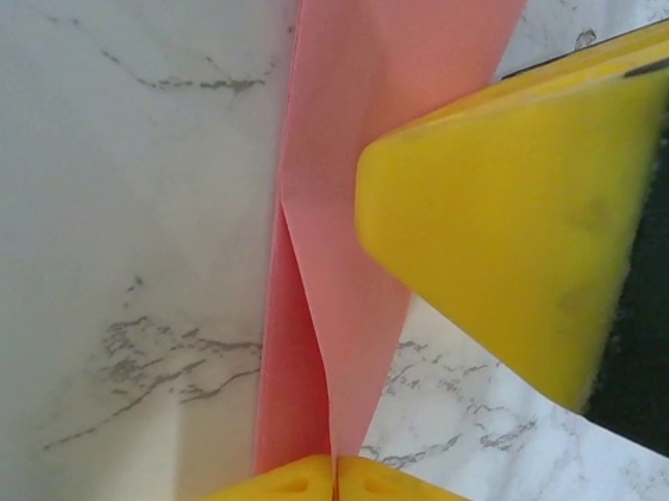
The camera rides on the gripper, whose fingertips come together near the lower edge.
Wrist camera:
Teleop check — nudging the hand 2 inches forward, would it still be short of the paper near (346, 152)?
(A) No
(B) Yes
A
